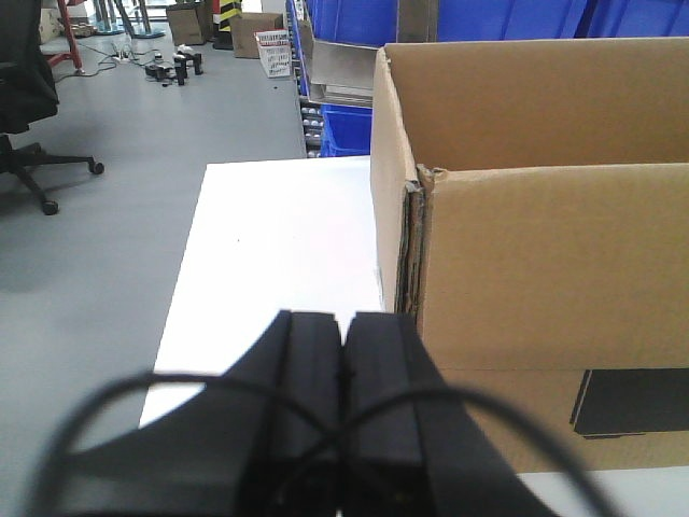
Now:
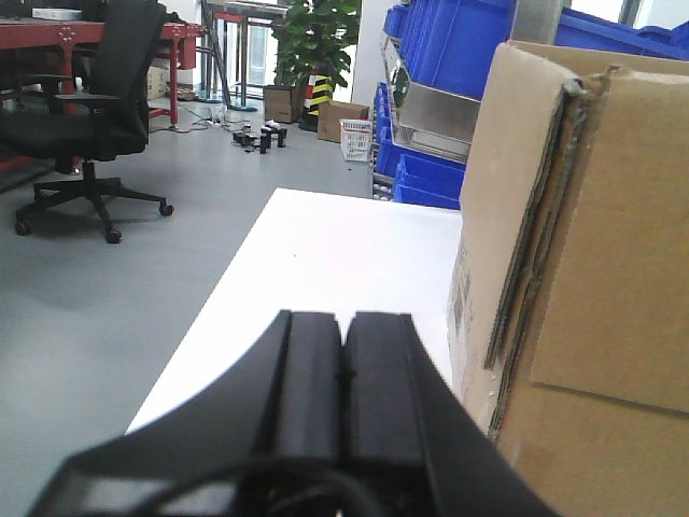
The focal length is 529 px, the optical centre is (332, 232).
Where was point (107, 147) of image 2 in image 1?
[17, 118]
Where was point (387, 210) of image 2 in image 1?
[316, 169]
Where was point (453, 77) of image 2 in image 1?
[352, 29]
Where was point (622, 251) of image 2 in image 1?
[465, 284]
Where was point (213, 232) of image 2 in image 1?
[151, 182]
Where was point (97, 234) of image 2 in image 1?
[33, 208]
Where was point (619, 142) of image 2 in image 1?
[448, 221]
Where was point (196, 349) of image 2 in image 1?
[172, 356]
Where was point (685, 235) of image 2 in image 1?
[503, 268]
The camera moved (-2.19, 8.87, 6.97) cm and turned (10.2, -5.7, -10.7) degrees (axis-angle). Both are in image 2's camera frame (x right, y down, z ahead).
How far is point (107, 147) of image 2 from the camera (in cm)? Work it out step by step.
Same point in image 1: (17, 118)
Lens distortion: small
Corrected for the turn = (17, 118) rotated by (-10.2, 5.7, 10.7) degrees = (108, 170)
Parallax in y = 170 - 147 = 23 px
Pixels from centre = 170 - 232 = -62 px
Depth = (focal length * move down - pixels from centre * move ahead) / parallax = (529 * 8.87 - (-62) * 6.97) / 23 = (4692.23 - (-432.14)) / 23 = 5124.37 / 23 = 222.8 cm
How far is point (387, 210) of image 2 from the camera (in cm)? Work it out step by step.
Same point in image 1: (316, 169)
Lens distortion: small
Corrected for the turn = (316, 169) rotated by (-10.2, 5.7, 10.7) degrees = (372, 266)
Parallax in y = 266 - 210 = 56 px
Pixels from centre = 266 - 232 = 34 px
Depth = (focal length * move down - pixels from centre * move ahead) / parallax = (529 * 8.87 - 34 * 6.97) / 56 = (4692.23 - 236.98) / 56 = 4455.25 / 56 = 79.6 cm
